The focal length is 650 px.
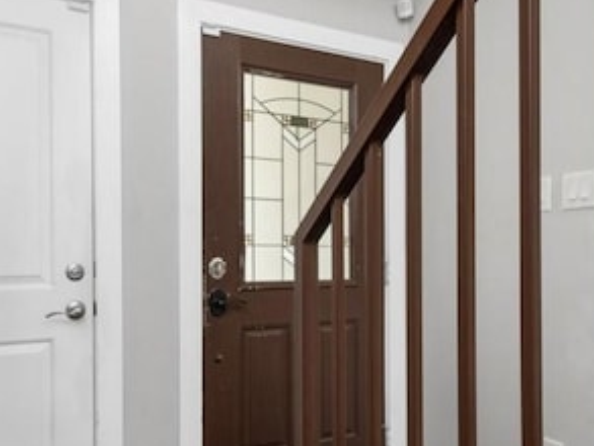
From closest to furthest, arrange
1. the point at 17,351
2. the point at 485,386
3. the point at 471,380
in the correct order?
1. the point at 471,380
2. the point at 17,351
3. the point at 485,386

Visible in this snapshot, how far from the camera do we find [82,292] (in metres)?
2.27

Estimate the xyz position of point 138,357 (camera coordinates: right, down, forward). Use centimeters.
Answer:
(-57, 49, 235)

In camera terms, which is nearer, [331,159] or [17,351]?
[17,351]

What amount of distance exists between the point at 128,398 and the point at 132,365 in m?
0.12

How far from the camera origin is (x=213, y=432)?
98.0 inches

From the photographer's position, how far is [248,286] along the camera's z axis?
2.60m

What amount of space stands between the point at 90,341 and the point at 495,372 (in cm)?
153

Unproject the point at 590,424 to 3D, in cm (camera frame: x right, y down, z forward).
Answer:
(100, 69, 214)

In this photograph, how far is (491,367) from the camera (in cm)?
252

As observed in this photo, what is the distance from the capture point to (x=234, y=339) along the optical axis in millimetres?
2560

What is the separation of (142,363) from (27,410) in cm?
41

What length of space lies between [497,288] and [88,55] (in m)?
1.74

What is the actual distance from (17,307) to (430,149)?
72.3 inches

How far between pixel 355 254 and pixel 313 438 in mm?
1598

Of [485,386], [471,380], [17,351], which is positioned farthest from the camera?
[485,386]

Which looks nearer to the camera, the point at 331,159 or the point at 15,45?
the point at 15,45

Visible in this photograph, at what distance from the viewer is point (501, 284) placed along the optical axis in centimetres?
249

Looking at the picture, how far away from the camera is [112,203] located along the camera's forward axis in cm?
230

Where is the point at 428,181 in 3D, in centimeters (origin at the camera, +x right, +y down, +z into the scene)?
(60, -18, 295)

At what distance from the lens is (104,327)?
227 cm

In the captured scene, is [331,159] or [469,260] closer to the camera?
[469,260]

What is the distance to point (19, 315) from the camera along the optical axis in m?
2.17
